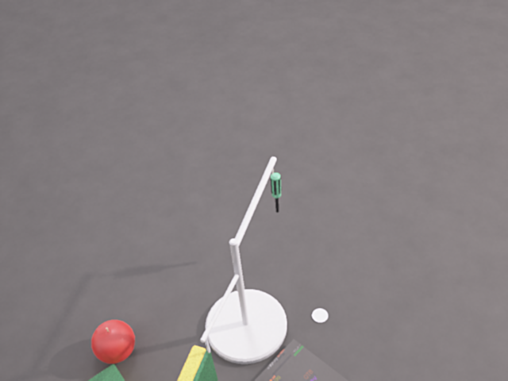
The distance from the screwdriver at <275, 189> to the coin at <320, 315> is 21.8 centimeters.
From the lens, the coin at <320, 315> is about 92.6 centimeters away.
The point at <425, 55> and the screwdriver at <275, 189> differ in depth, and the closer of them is the screwdriver at <275, 189>.
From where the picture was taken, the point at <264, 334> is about 89.6 centimeters away.
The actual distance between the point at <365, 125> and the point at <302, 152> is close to 16.0 centimeters.
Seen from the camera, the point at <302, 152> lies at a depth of 119.6 centimeters.
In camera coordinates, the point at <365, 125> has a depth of 124.3 centimeters.
